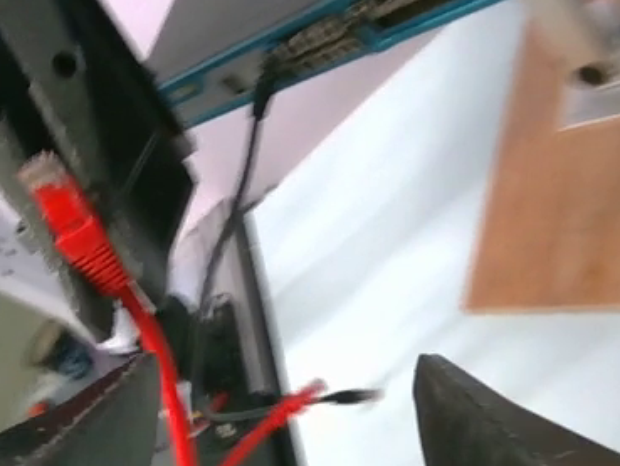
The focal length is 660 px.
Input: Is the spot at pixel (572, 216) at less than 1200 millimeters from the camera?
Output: Yes
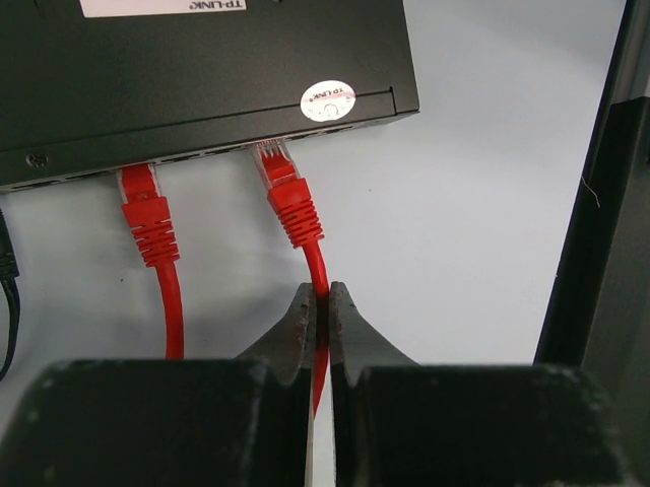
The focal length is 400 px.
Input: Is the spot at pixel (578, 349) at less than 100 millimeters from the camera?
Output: No
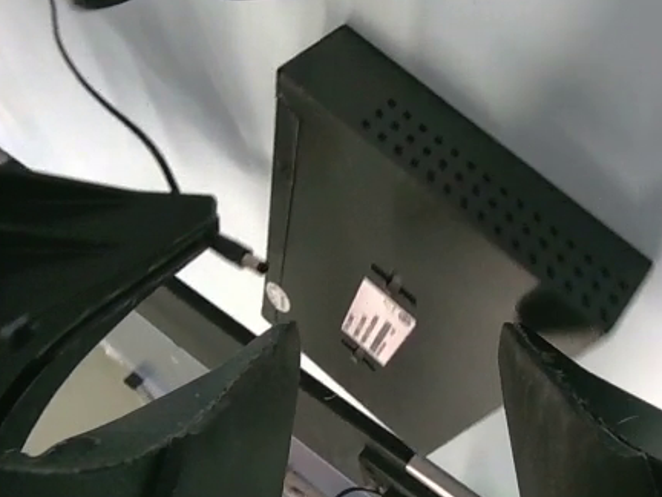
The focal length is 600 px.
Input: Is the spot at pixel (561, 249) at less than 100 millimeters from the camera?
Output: No
